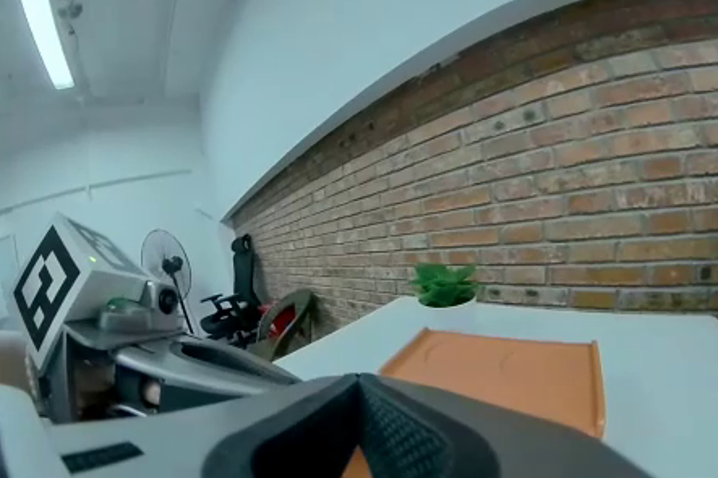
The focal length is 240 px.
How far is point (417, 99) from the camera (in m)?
0.725
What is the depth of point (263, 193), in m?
1.883
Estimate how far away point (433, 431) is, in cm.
6.0
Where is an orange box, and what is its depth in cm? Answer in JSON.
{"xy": [519, 368], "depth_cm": 23.8}
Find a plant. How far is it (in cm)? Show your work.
Position in the image: (446, 282)
Endpoints: (412, 285), (477, 285)
Span in the image = 477 - 412 = 65 px
True span ≈ 11.8 cm
Distance from the camera = focal length · true span / span in the image = 240 · 11.8 / 65 = 43.6 cm
